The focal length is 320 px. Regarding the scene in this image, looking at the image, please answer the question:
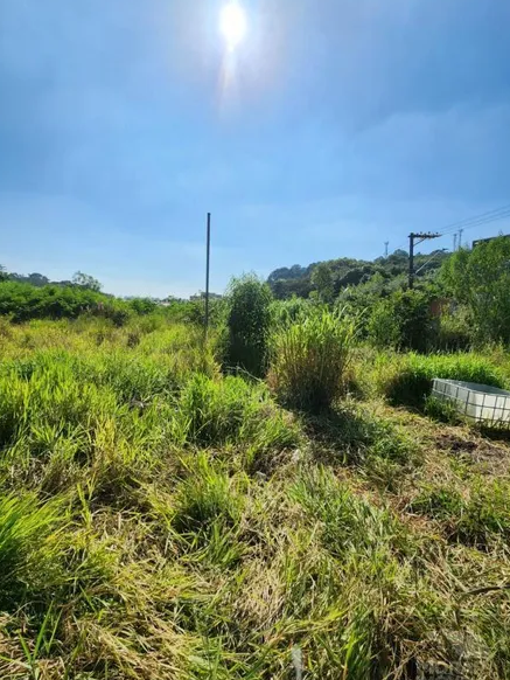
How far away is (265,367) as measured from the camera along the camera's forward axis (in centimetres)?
496

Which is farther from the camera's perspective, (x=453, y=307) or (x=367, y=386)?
(x=453, y=307)

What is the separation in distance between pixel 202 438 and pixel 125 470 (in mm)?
656

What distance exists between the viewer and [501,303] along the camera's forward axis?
7.06m

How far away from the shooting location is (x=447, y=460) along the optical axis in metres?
2.27

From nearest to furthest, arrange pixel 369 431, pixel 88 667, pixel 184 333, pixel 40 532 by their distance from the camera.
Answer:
pixel 88 667, pixel 40 532, pixel 369 431, pixel 184 333

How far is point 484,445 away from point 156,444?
8.46 feet

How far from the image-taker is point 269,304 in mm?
6066

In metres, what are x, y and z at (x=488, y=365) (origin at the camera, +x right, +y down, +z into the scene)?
(3.03, 0.32, 4.07)

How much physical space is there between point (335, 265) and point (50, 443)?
175ft

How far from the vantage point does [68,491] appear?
1.66 meters

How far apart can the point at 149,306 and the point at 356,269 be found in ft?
97.1

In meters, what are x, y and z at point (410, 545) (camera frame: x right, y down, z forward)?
(0.70, 0.92, 1.45)

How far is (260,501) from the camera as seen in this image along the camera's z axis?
5.66ft

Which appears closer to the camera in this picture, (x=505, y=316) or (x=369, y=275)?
(x=505, y=316)

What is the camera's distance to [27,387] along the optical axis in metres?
2.35

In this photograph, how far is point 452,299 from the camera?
380 inches

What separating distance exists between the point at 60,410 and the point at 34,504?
2.92 ft

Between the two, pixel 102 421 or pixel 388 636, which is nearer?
pixel 388 636

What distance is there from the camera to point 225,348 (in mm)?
5513

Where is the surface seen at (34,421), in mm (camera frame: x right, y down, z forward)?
(-1424, 520, 2106)

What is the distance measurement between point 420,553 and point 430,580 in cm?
16

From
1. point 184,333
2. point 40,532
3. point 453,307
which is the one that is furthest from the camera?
point 453,307
